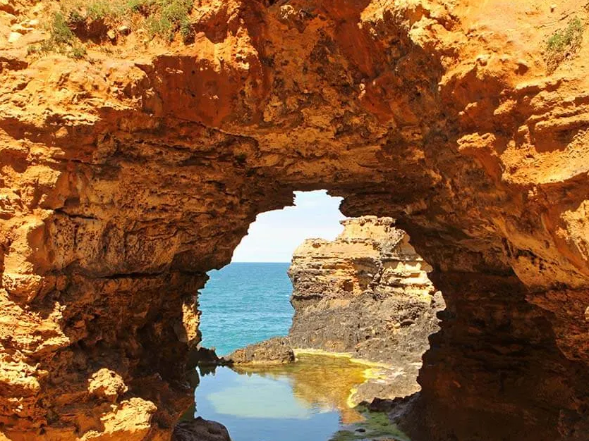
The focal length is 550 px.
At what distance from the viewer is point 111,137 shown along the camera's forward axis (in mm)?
9076

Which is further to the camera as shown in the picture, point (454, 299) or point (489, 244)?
point (454, 299)

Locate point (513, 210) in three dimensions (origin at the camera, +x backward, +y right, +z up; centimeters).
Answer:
(-705, 287, 12)

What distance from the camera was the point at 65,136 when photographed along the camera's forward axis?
8.40 metres

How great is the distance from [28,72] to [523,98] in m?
7.00

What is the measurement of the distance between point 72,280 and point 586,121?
7678 millimetres

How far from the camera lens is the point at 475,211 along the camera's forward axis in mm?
8834

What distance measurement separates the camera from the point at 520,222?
709cm

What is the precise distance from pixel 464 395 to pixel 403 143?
7.40m

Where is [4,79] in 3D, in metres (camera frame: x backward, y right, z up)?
(-8.44, -4.28, 2.08)

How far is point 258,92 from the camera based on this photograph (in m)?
9.23

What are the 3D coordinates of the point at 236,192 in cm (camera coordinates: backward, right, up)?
(-1186, -123, 59)

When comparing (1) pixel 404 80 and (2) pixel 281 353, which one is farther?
(2) pixel 281 353

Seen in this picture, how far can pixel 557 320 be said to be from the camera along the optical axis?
8.27 meters

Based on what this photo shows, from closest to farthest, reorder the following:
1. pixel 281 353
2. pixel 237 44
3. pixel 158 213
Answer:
pixel 237 44
pixel 158 213
pixel 281 353

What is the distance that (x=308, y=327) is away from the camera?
32055mm

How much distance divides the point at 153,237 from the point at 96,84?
125 inches

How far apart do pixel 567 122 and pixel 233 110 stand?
539 centimetres

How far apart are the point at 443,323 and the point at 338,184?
5.93 meters

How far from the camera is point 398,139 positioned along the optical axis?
9.86m

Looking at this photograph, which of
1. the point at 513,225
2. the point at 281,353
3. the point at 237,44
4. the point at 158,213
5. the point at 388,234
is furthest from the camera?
the point at 388,234

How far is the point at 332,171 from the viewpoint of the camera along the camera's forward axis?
11736 millimetres

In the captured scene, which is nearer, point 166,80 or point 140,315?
point 166,80
